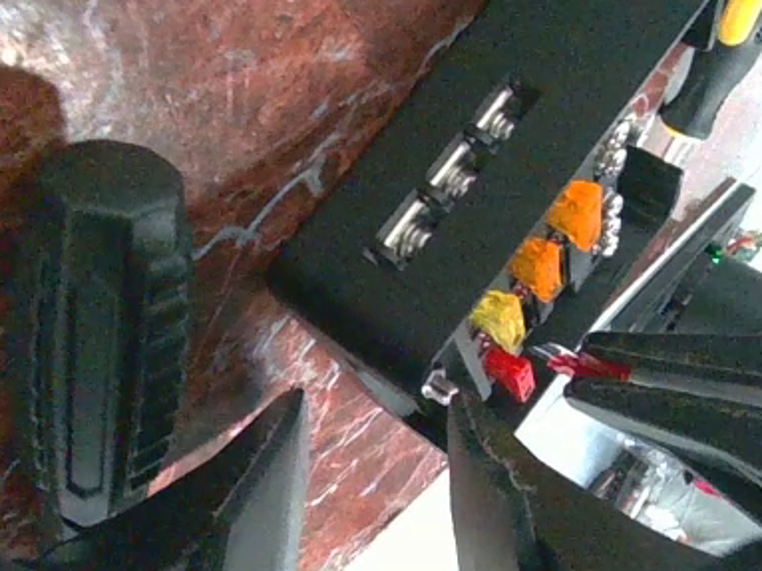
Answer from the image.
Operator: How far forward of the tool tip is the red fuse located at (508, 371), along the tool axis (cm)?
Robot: 1.2cm
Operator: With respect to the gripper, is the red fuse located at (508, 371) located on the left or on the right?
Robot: right
